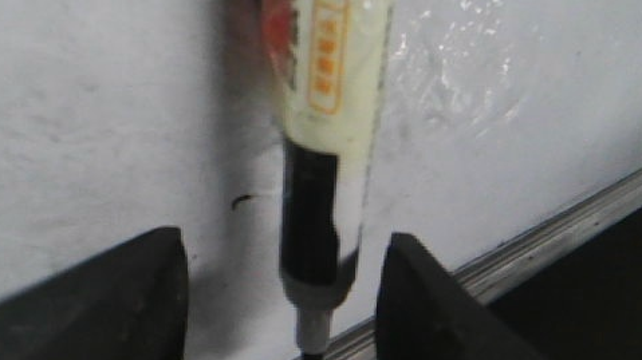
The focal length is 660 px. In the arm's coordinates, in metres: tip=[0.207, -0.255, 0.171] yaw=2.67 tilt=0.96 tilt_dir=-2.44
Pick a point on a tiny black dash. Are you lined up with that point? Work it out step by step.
Tiny black dash: pixel (243, 198)
Spot straight below the gripper: (281, 278)
Error right in the picture ≈ -0.001 m
Error up in the picture ≈ 0.020 m
Picture right, in the arm's axes = (cos(yaw), sin(yaw)) = (cos(2.67), sin(2.67)) = (-0.891, 0.454)
Picture up, in the arm's axes = (-sin(yaw), cos(yaw)) = (-0.454, -0.891)
Move = error right * picture right + error up * picture up = -0.001 * (-0.891, 0.454) + 0.020 * (-0.454, -0.891) = (-0.008, -0.018) m
New position = tip + move = (0.207, -0.255) + (-0.008, -0.018) = (0.199, -0.273) m
Distance to move = sqrt((-0.008)^2 + (-0.018)^2) = 0.01970 m
Lined up (within 0.02 m)? 0.01970 < 0.02, so yes
